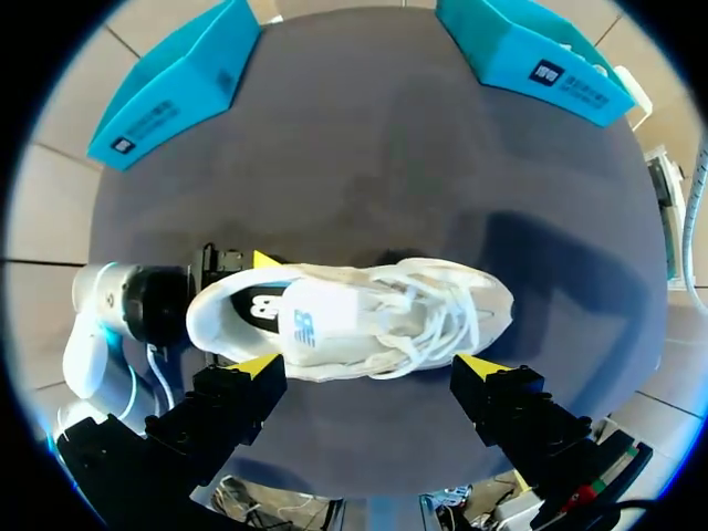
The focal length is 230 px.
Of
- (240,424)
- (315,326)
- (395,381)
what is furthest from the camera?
(395,381)

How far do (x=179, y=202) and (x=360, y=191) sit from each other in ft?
0.927

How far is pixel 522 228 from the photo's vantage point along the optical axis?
24.3 centimetres

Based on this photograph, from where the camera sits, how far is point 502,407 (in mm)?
61

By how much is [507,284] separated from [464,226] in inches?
3.44

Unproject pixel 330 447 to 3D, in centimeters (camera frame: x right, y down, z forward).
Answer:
(-5.2, 23.3, 24.3)

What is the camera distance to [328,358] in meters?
0.158

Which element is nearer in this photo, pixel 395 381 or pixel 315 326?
pixel 315 326

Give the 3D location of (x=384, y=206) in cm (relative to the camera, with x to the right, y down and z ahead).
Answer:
(1.7, -7.2, 24.9)

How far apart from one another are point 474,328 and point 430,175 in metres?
0.178

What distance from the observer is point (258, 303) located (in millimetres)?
200

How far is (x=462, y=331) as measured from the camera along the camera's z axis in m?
0.162

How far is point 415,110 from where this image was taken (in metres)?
0.251

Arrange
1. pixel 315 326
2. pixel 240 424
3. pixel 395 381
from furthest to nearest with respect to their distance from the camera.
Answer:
pixel 395 381
pixel 315 326
pixel 240 424

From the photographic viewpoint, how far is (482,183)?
246 millimetres

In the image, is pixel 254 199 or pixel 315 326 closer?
pixel 315 326

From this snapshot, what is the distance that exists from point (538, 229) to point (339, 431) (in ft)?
1.194

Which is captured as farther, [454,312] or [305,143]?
[305,143]

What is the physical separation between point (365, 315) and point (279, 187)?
195 millimetres

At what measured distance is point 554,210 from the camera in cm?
24.1

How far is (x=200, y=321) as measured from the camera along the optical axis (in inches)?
5.35

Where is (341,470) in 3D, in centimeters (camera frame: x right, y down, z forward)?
(-4.0, 28.3, 24.1)

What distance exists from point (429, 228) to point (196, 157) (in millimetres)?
366
